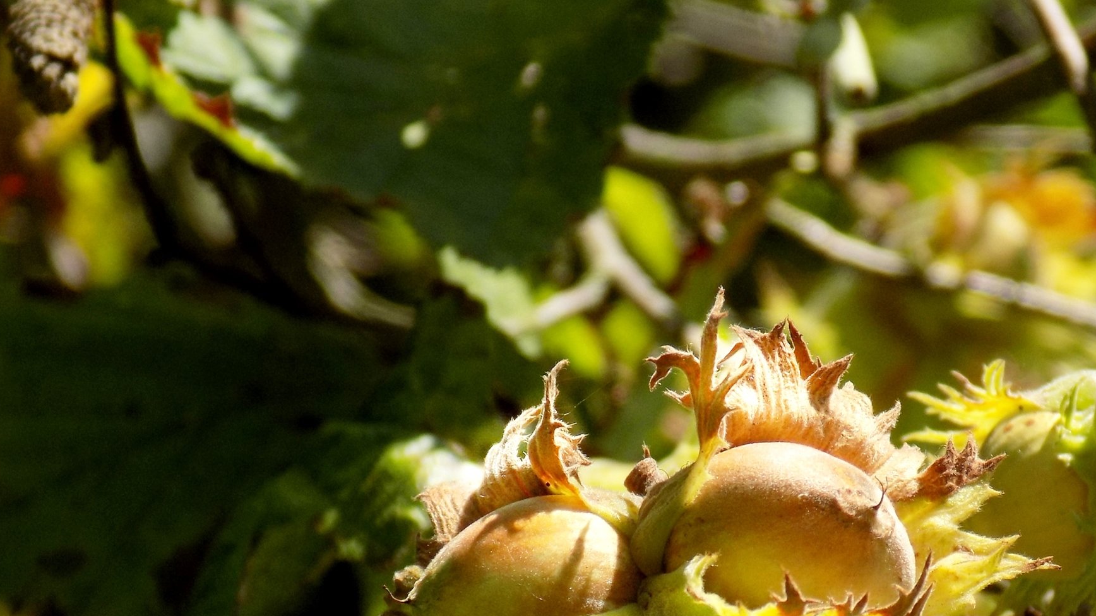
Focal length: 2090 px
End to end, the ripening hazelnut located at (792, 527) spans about 1.5 cm.
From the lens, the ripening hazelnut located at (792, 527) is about 12.0 cm away.
